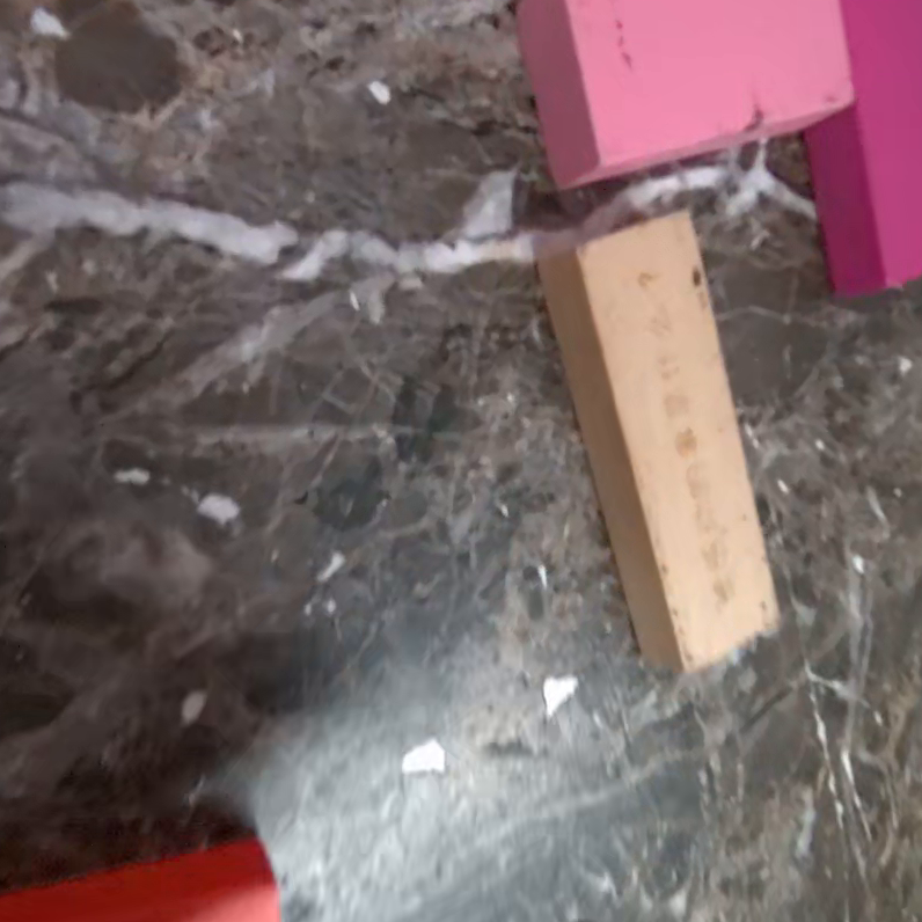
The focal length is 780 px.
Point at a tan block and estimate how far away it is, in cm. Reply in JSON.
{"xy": [624, 290], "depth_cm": 13.2}
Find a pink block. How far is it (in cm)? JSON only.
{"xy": [687, 48], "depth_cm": 13.1}
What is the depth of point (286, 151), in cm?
11.9
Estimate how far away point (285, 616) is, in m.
0.126
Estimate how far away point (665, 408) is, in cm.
13.8
